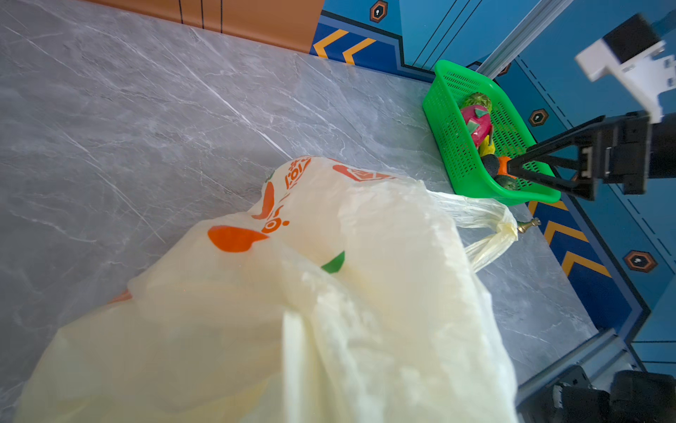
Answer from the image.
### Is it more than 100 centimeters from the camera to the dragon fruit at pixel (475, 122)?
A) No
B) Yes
A

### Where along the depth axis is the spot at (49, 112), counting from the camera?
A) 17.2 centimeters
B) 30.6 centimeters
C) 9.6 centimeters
B

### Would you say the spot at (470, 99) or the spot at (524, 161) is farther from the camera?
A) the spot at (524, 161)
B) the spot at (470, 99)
B

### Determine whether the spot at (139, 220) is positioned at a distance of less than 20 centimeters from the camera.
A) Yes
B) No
B

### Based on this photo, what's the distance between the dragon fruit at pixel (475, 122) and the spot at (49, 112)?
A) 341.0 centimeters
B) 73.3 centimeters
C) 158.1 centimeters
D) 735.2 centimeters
B

